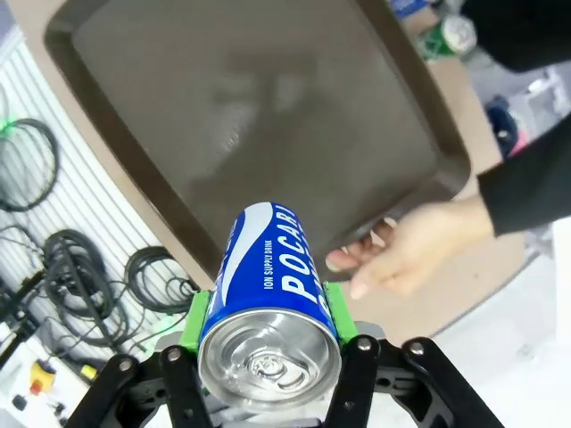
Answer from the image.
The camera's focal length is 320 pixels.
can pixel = 272,285
